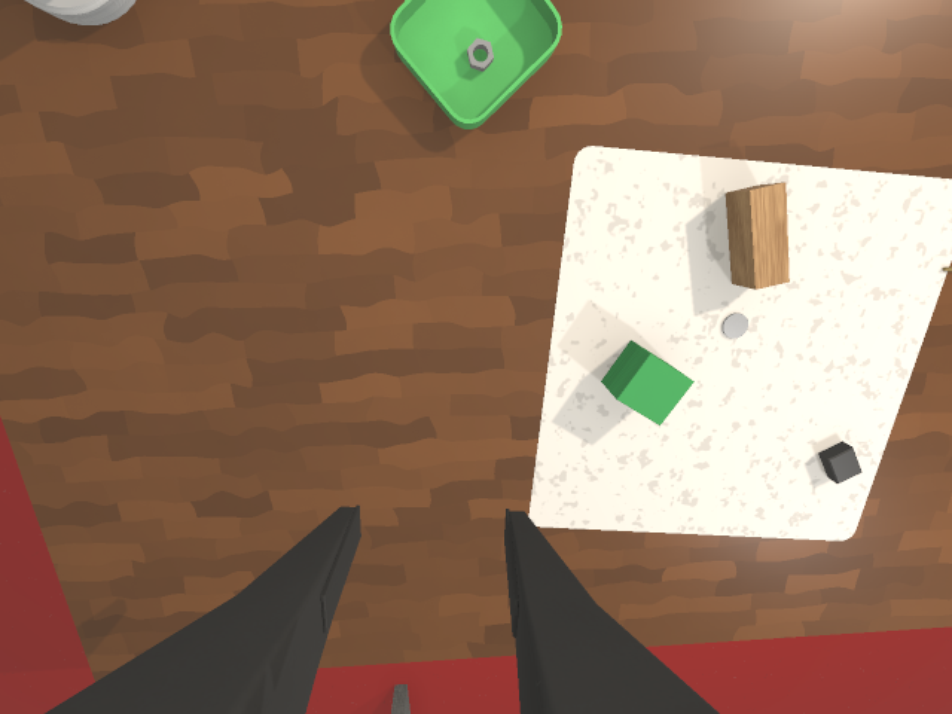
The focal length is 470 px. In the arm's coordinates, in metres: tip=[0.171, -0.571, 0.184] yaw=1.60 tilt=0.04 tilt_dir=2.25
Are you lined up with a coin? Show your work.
Coin: at (735, 325)
Where the gripper would land: (449, 328)
Offset right in the picture ~ 0.233 m
Offset up in the picture ~ 0.009 m
Picture right, in the arm's axes = (cos(yaw), sin(yaw)) = (cos(1.60), sin(1.60)) = (-0.029, 1.000)
Picture up, in the arm's axes = (-sin(yaw), cos(yaw)) = (-1.000, -0.029)
Move = offset right * picture right + offset up * picture up = 0.233 * (-0.029, 1.000) + 0.009 * (-1.000, -0.029) = (-0.016, 0.233) m
Goal = tip + move = (0.171, -0.571) + (-0.016, 0.233) = (0.155, -0.338) m
Distance to move = sqrt((-0.016)**2 + 0.233**2) = 0.234 m
Lined up (within 0.02 m)? 0.234 >= 0.02, so no
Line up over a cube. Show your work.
Cube: at (646, 383)
Where the gripper would land: (449, 328)
Offset right in the picture ~ 0.148 m
Offset up in the picture ~ -0.028 m
Picture right, in the arm's axes = (cos(yaw), sin(yaw)) = (cos(1.60), sin(1.60)) = (-0.029, 1.000)
Picture up, in the arm's axes = (-sin(yaw), cos(yaw)) = (-1.000, -0.029)
Move = offset right * picture right + offset up * picture up = 0.148 * (-0.029, 1.000) + (-0.028) * (-1.000, -0.029) = (0.024, 0.149) m
Goal = tip + move = (0.171, -0.571) + (0.024, 0.149) = (0.195, -0.422) m
Distance to move = sqrt(0.024**2 + 0.149**2) = 0.151 m
Lined up before moving (within 0.02 m)? 0.151 >= 0.02, so no
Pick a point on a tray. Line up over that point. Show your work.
Tray: at (451, 37)
Where the gripper would land: (449, 328)
Offset right in the picture ~ -0.002 m
Offset up in the picture ~ 0.203 m
Picture right, in the arm's axes = (cos(yaw), sin(yaw)) = (cos(1.60), sin(1.60)) = (-0.029, 1.000)
Picture up, in the arm's axes = (-sin(yaw), cos(yaw)) = (-1.000, -0.029)
Move = offset right * picture right + offset up * picture up = -0.002 * (-0.029, 1.000) + 0.203 * (-1.000, -0.029) = (-0.203, -0.008) m
Goal = tip + move = (0.171, -0.571) + (-0.203, -0.008) = (-0.032, -0.579) m
Distance to move = sqrt((-0.203)**2 + (-0.008)**2) = 0.203 m
Lined up before moving (within 0.02 m)? 0.203 >= 0.02, so no
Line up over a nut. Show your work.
Nut: at (485, 48)
Where the gripper would land: (449, 328)
Offset right in the picture ~ 0.022 m
Offset up in the picture ~ 0.196 m
Picture right, in the arm's axes = (cos(yaw), sin(yaw)) = (cos(1.60), sin(1.60)) = (-0.029, 1.000)
Picture up, in the arm's axes = (-sin(yaw), cos(yaw)) = (-1.000, -0.029)
Move = offset right * picture right + offset up * picture up = 0.022 * (-0.029, 1.000) + 0.196 * (-1.000, -0.029) = (-0.197, 0.016) m
Goal = tip + move = (0.171, -0.571) + (-0.197, 0.016) = (-0.026, -0.555) m
Distance to move = sqrt((-0.197)**2 + 0.016**2) = 0.198 m
Lined up before moving (within 0.02 m)? 0.198 >= 0.02, so no
